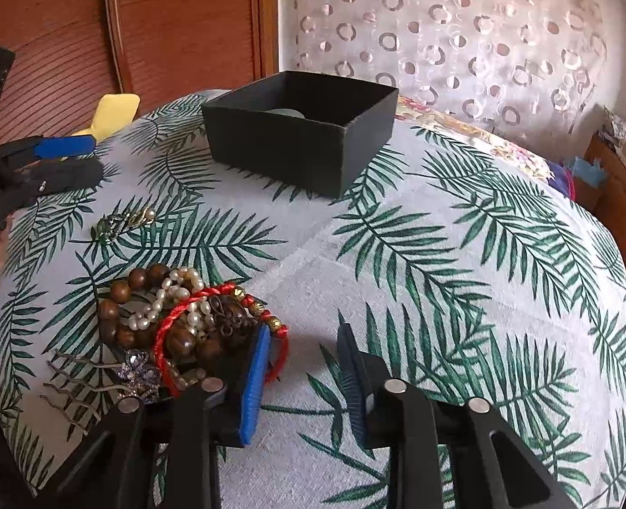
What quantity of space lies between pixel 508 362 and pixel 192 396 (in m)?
0.15

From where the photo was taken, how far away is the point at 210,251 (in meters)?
0.17

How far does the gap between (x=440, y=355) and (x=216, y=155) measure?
0.23 meters

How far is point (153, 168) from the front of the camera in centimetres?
23.6

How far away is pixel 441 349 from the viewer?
125 mm

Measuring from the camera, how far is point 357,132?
6.78 inches

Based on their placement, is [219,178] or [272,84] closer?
[219,178]

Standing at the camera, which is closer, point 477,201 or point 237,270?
point 237,270

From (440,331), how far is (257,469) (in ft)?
0.36

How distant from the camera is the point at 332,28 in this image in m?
1.58

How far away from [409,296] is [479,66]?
201.1 centimetres

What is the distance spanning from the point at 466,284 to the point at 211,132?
222mm

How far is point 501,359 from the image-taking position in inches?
4.65

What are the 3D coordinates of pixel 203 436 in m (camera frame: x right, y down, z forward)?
(-0.026, 0.044, 0.054)

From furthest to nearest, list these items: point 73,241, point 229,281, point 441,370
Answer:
point 73,241
point 229,281
point 441,370

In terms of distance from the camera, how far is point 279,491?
82mm

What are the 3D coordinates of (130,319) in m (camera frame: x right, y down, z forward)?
(-0.089, 0.031, 0.113)

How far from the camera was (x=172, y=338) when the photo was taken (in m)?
0.10

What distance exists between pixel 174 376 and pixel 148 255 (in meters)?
0.10

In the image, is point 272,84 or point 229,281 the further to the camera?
point 272,84

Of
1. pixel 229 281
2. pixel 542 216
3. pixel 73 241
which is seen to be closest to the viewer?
pixel 229 281

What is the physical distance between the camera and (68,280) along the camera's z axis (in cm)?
14.6

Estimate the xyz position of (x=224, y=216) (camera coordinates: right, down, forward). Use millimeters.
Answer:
(-61, -26, 186)
